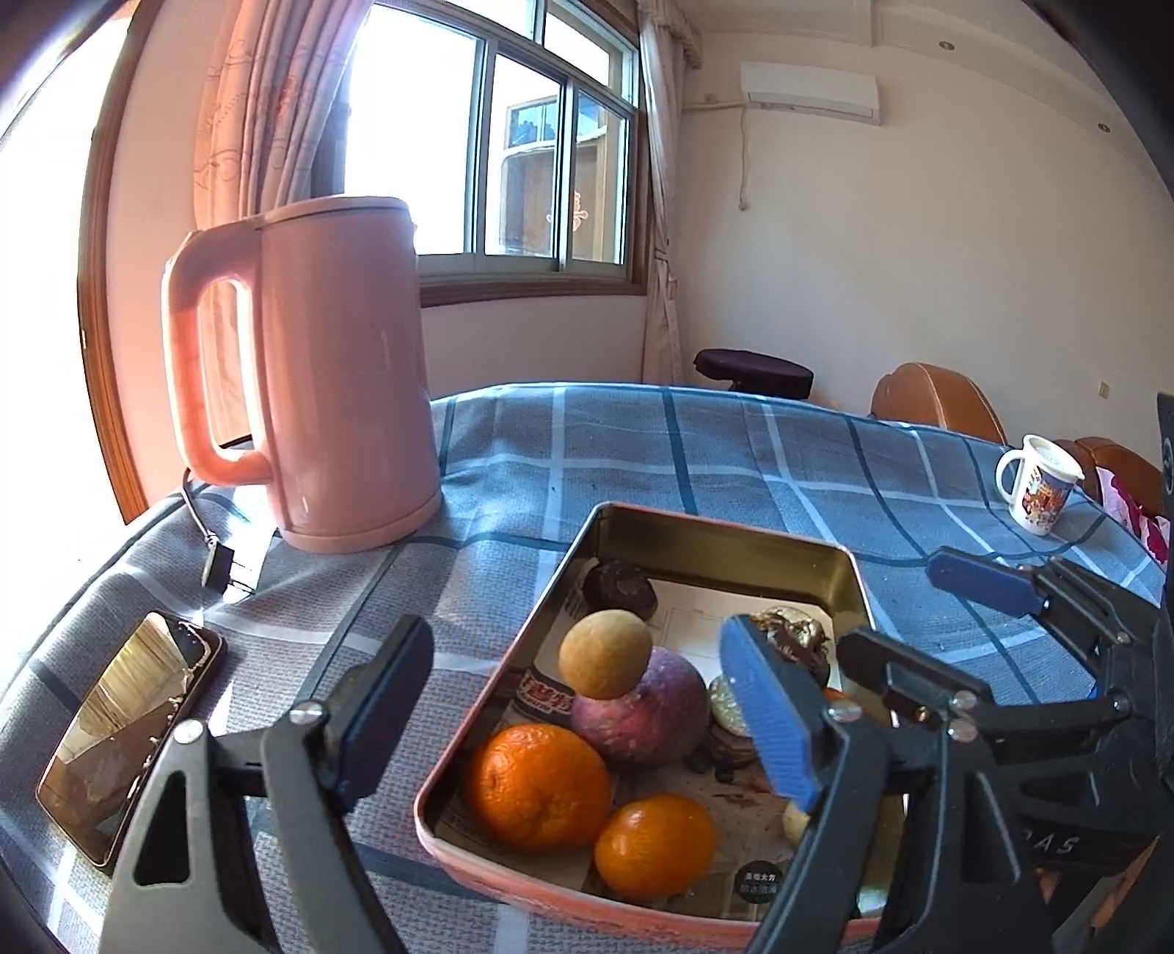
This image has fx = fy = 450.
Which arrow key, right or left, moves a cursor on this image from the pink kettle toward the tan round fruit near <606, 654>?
Right.
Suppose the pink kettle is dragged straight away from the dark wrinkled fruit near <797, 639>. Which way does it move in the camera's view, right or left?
Left.
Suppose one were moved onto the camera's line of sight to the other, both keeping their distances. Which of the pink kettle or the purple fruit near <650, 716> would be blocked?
The pink kettle.
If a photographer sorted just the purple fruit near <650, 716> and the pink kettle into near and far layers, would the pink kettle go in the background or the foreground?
The background.
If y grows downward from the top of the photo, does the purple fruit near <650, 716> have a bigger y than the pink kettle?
Yes.
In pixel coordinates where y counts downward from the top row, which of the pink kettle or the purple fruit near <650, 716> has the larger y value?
The purple fruit.
